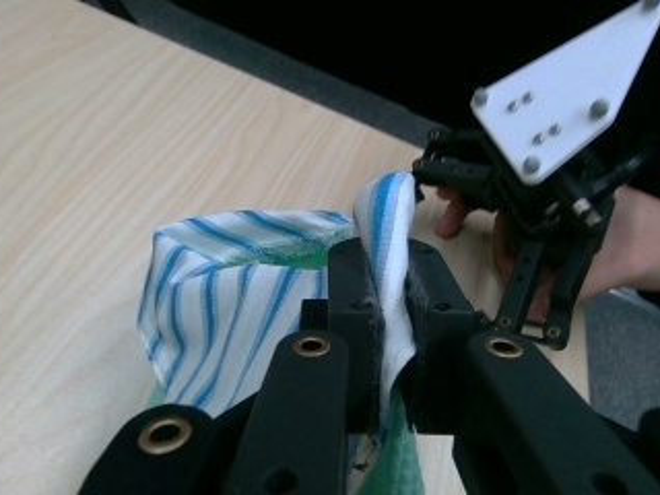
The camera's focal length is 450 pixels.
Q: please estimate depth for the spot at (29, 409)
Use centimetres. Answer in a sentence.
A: The spot at (29, 409) lies at roughly 18.8 cm from the camera.
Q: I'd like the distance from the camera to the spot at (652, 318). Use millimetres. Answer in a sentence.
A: The spot at (652, 318) is at a depth of 1262 mm.
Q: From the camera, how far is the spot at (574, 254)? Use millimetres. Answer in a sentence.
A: The camera is separated from the spot at (574, 254) by 214 mm.
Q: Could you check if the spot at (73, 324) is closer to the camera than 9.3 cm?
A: no
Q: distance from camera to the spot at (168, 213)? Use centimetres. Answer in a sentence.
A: The spot at (168, 213) has a depth from the camera of 26.6 cm.
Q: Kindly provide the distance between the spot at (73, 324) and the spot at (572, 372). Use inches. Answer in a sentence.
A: The estimated distance from the spot at (572, 372) to the spot at (73, 324) is 10.9 in.
